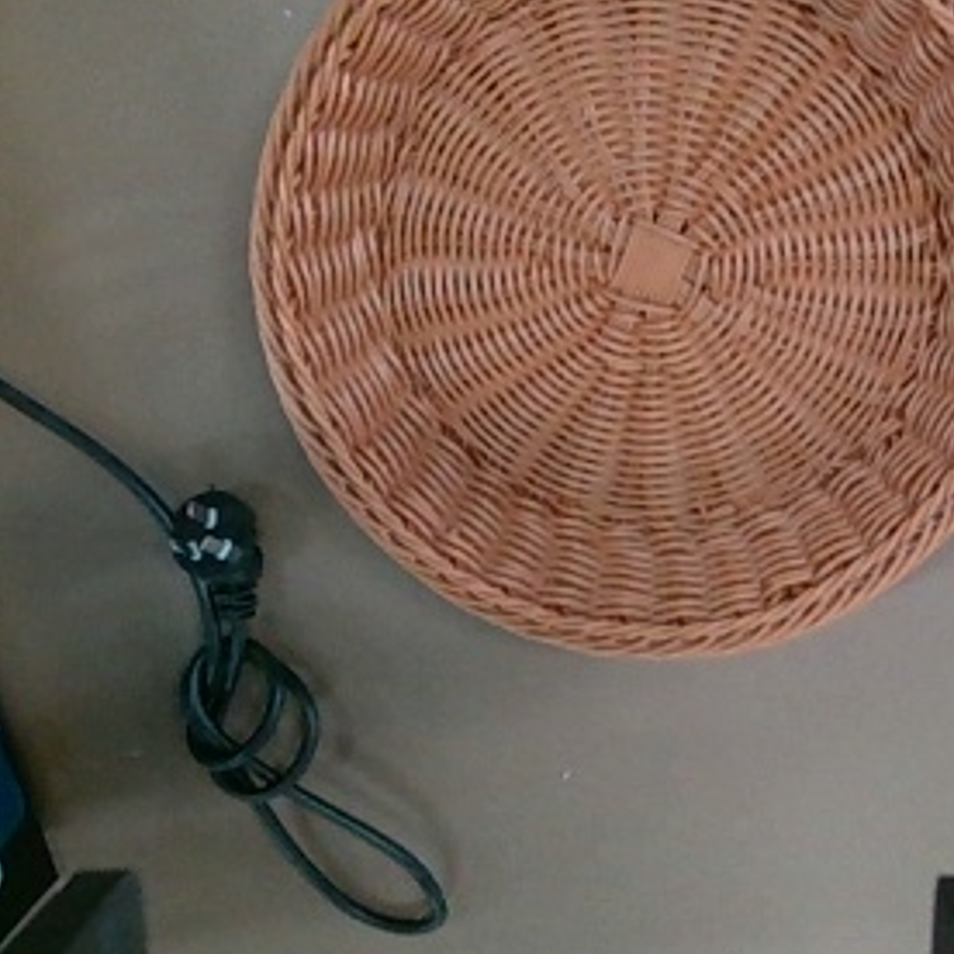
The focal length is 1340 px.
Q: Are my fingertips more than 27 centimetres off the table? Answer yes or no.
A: Yes.
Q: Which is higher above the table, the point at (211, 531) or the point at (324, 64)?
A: The point at (324, 64).
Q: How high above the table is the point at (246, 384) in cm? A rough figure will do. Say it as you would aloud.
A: Zero centimetres.
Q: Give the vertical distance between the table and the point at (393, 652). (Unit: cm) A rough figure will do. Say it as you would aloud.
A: Zero centimetres.
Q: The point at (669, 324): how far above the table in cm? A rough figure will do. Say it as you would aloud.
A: Two centimetres.
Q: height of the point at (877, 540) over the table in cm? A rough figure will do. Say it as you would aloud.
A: Five centimetres.
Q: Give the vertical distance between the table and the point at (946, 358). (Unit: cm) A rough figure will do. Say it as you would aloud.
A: Three centimetres.
